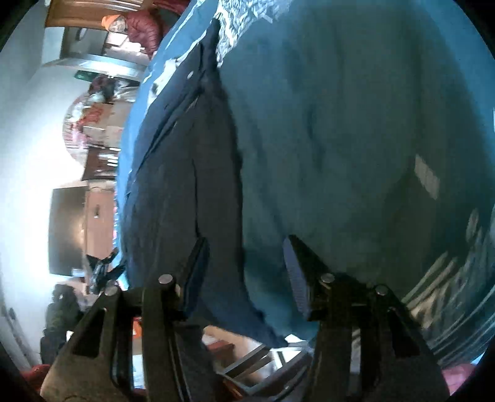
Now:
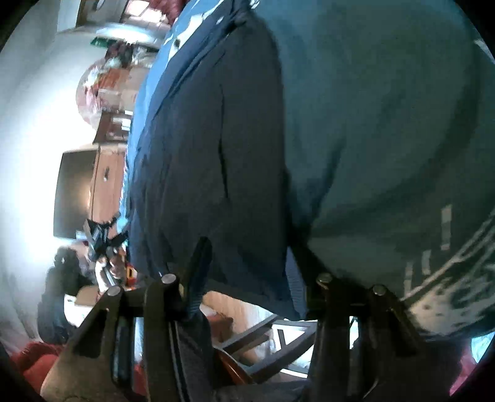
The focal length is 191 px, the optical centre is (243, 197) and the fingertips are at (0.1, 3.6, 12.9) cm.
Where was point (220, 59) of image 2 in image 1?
[190, 130]
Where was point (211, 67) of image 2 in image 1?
[184, 136]
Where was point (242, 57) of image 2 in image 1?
[209, 131]
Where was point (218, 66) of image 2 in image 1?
[189, 137]
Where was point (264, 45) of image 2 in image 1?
[225, 121]
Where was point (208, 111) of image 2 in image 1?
[185, 177]
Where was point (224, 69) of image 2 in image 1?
[195, 142]
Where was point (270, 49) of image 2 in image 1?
[230, 125]
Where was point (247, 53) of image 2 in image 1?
[212, 125]
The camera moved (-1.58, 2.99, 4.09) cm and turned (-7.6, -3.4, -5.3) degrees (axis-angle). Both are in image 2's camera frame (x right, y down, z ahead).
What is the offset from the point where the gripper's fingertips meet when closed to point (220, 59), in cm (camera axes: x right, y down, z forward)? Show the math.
In image 1: (190, 130)
Lens distortion: too large to triangulate
Depth ~ 16.7 cm
Right of the camera ~ -2.6 cm
Down from the camera ~ -15.0 cm
From the fingertips = (right, down, depth) - fingertips = (-2.6, -15.0, 16.7) - (0.1, 3.6, 12.9) = (-2.7, -18.6, 3.8) cm
Between the fingers? no
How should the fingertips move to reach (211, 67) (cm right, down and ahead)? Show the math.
In image 1: (184, 136)
Lens distortion: too large to triangulate
Depth ~ 18.0 cm
Right of the camera ~ -3.7 cm
Down from the camera ~ -14.9 cm
From the fingertips = (right, down, depth) - fingertips = (-3.7, -14.9, 18.0) - (0.1, 3.6, 12.9) = (-3.8, -18.5, 5.1) cm
Between the fingers? no
